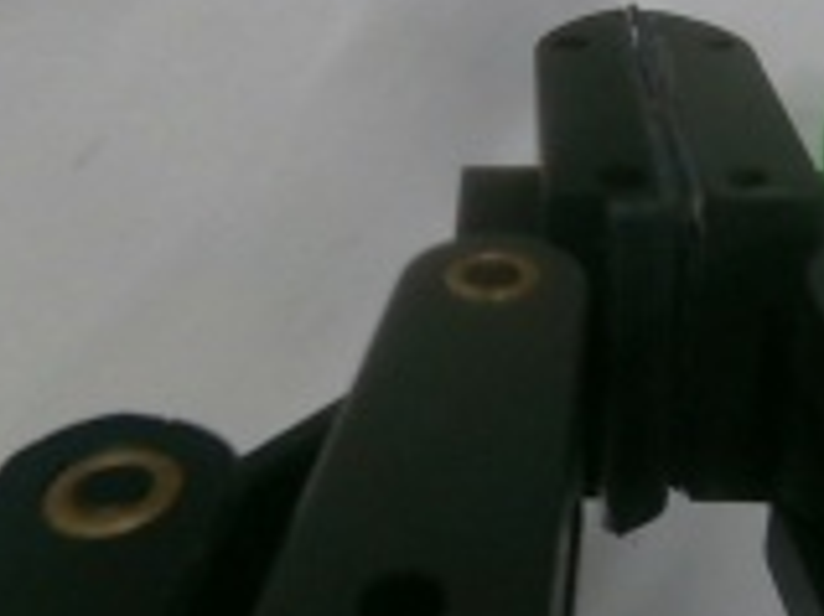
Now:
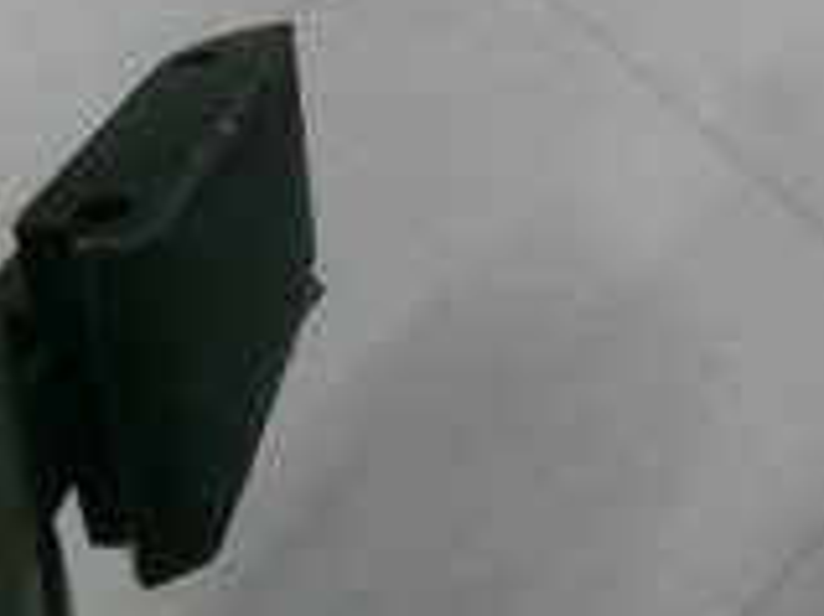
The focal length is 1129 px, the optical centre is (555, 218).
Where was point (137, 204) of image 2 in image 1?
on the gripper
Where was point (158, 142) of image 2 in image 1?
on the gripper
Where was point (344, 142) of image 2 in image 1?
out of view
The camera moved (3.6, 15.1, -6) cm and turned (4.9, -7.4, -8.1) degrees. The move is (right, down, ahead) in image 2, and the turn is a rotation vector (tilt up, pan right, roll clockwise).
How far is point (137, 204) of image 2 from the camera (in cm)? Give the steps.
Same point in image 1: it moves with the camera, so can't triangulate
Depth by eye ≈ 8.0 cm
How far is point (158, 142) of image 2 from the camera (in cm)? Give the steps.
Same point in image 1: it moves with the camera, so can't triangulate
Depth by eye ≈ 8.8 cm
